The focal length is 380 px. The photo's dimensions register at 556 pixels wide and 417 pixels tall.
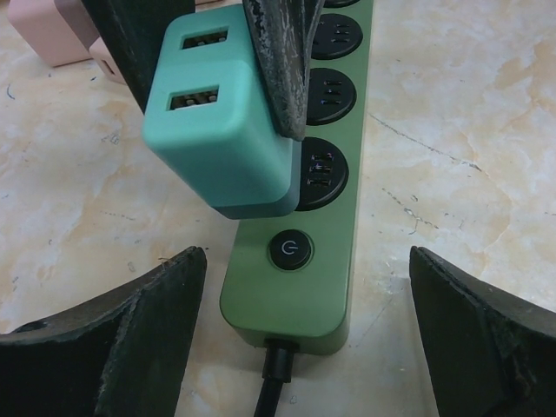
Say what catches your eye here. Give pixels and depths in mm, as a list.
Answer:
- green power strip (296, 291): 131 mm

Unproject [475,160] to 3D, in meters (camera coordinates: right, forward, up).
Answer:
(0.098, 0.179, 0.024)

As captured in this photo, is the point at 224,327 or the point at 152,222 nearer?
the point at 224,327

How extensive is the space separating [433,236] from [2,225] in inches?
8.63

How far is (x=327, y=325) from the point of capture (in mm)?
123

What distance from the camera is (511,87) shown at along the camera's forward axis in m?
0.20

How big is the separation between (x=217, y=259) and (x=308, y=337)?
2.64 inches

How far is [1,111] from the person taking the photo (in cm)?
25.7

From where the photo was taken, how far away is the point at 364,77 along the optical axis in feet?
0.59

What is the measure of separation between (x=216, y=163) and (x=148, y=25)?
40 millimetres

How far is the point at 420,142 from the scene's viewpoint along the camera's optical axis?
190 mm

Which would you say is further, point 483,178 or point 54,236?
point 54,236

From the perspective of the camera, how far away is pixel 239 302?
13.3 centimetres

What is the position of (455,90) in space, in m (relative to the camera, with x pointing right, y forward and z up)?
(0.100, 0.204, 0.066)

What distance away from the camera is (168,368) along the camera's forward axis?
11.5 centimetres

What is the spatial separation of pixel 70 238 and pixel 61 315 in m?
0.12

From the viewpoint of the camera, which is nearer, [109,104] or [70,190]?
[70,190]

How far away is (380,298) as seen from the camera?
154 millimetres
